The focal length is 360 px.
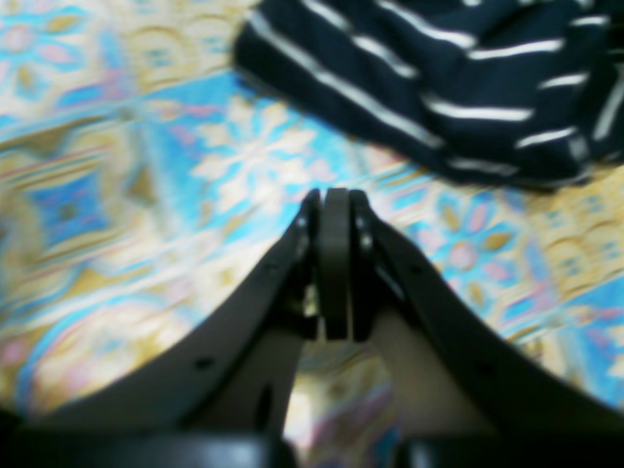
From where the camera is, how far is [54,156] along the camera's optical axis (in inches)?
7.01

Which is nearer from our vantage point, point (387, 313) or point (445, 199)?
point (387, 313)

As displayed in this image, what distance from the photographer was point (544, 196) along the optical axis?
19.0cm

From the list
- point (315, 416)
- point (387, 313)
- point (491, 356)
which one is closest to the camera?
point (491, 356)

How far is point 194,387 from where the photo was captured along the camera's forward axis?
54mm

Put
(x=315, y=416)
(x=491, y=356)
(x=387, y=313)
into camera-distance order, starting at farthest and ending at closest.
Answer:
(x=315, y=416), (x=387, y=313), (x=491, y=356)

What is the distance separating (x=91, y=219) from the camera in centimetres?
17.4

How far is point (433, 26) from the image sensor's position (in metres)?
0.183

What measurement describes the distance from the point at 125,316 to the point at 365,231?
0.430 feet

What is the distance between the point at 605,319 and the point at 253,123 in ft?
0.727

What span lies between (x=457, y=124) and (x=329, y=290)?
12.9 centimetres

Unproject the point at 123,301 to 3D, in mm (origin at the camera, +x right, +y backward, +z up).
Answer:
(-86, -171, -31)

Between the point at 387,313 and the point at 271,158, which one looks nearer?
the point at 387,313

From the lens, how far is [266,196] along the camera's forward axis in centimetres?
18.1

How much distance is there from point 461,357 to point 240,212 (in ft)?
0.458

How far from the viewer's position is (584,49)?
179 millimetres

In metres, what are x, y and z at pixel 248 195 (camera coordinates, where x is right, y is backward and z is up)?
(-0.031, -0.180, 0.019)

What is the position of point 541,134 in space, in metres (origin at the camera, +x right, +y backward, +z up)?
(0.119, -0.175, 0.052)

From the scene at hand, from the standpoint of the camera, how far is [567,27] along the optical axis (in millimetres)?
179

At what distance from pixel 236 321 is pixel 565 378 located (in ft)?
0.648

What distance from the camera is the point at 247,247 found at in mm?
178

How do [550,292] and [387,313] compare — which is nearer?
[387,313]

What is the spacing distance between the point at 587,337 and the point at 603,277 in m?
0.035
